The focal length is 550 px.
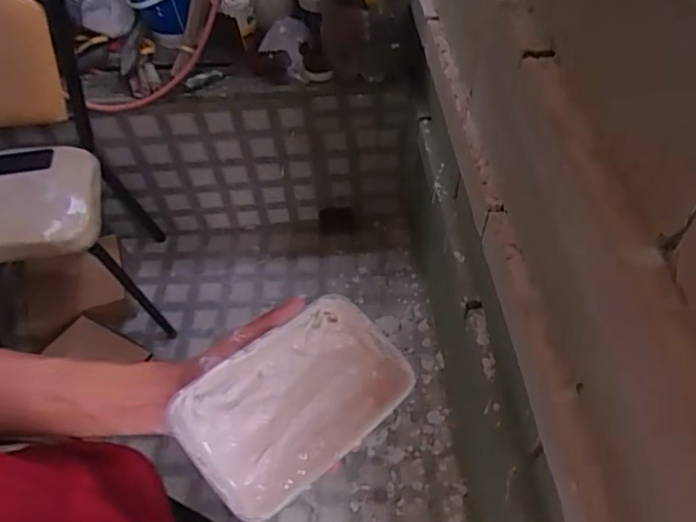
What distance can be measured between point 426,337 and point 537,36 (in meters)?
1.096

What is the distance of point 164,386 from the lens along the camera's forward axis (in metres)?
0.459

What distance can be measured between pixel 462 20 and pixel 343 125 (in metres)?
0.557

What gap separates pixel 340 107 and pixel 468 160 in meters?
0.727

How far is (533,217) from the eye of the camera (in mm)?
642

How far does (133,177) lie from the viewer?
1747 millimetres

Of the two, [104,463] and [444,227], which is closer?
[104,463]

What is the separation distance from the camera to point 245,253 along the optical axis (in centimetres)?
188.2

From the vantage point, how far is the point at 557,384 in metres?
0.702

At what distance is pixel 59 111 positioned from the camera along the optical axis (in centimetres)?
146.9

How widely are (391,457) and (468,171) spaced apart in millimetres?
850

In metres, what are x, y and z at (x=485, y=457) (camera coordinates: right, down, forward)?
(0.375, 0.528, 1.425)

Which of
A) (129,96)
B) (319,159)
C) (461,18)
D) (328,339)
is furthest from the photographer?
(319,159)

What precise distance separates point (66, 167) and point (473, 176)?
3.326 ft

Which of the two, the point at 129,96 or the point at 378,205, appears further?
the point at 378,205

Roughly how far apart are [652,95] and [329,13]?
1147 mm

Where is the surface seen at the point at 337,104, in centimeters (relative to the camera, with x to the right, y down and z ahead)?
(-1.8, -45.1, 159.9)

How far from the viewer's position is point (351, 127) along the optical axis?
1697mm

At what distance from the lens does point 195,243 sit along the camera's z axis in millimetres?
1944

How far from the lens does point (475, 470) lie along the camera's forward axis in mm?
1425

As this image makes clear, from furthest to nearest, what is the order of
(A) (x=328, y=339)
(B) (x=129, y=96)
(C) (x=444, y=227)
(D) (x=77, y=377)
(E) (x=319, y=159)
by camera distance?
(E) (x=319, y=159)
(B) (x=129, y=96)
(C) (x=444, y=227)
(A) (x=328, y=339)
(D) (x=77, y=377)

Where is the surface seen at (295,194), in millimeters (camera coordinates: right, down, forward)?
(-162, -227, 1915)
